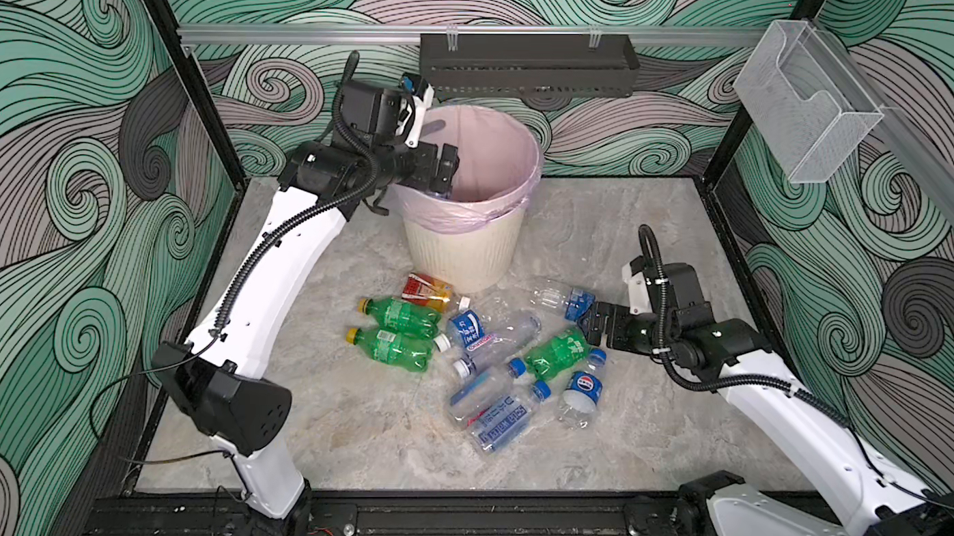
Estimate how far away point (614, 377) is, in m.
0.910
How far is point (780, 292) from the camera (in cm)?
102.7
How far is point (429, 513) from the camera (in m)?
0.777
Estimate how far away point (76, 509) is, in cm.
74.1
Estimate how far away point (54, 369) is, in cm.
70.8
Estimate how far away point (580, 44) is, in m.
0.960
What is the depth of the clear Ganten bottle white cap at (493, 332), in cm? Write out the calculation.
Endpoints: (446, 332), (540, 332)
Physical size ≈ 17.9 cm
Apparent size = 540 − 446 = 94 px
Focal length ≈ 500 px
Depth = focal length × physical size ÷ apparent size = 500 × 17.9 ÷ 94 = 95.2 cm
